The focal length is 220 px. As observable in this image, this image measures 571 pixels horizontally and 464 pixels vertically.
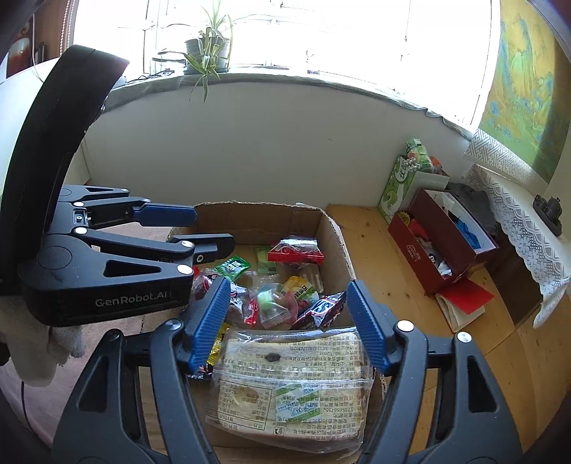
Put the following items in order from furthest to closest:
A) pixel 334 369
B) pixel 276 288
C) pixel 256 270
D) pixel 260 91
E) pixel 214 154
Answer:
pixel 214 154 > pixel 260 91 > pixel 256 270 > pixel 276 288 > pixel 334 369

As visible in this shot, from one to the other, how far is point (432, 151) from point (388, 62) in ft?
2.898

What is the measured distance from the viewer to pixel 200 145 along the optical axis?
2.001 ft

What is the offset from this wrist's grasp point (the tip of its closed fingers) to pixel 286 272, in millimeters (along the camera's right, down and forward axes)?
(-2, 19, 126)

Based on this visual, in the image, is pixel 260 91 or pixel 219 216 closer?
pixel 219 216

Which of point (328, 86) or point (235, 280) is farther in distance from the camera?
point (328, 86)

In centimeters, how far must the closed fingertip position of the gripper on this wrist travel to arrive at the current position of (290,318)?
8.9

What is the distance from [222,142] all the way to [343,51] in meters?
1.058

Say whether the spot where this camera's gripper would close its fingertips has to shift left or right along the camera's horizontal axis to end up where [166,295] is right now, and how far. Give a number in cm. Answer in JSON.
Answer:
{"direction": "left", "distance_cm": 5.2}

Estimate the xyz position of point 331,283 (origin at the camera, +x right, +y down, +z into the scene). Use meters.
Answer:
(0.047, 0.062, 0.227)

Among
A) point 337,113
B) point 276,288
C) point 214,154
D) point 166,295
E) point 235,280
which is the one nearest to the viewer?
point 166,295

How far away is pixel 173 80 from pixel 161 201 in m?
0.437

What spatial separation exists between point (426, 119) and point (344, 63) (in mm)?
800

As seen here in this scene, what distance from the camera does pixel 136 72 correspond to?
2.776ft

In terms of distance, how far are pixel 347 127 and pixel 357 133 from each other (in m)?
0.040

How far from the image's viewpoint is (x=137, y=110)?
1.614ft

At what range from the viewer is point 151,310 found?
75 millimetres

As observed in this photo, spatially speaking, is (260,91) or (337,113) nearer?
(260,91)

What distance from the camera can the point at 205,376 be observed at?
14.7cm

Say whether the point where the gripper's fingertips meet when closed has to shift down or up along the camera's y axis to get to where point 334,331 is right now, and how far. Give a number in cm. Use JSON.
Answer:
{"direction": "down", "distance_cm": 3.9}

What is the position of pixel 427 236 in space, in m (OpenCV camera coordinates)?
(0.459, 0.037, 0.614)

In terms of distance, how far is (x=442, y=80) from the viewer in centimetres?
108.1

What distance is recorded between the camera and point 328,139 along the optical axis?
647 mm

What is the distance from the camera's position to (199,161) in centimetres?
64.4

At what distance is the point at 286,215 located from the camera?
26.6 centimetres

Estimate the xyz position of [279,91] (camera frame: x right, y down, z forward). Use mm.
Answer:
(-21, -372, 535)

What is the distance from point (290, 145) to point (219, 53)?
35.3 cm
